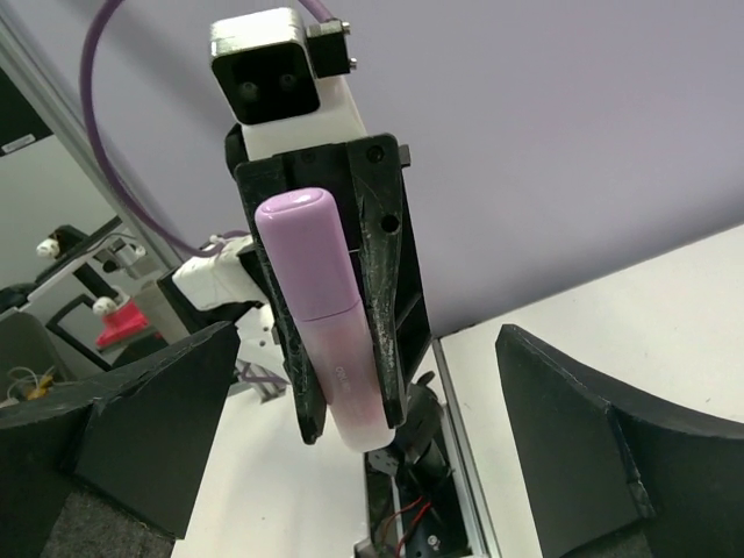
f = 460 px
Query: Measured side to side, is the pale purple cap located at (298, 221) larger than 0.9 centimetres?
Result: yes
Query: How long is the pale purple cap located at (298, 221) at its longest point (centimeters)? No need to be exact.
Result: 4
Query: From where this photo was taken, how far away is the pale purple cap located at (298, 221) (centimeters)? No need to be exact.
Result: 13
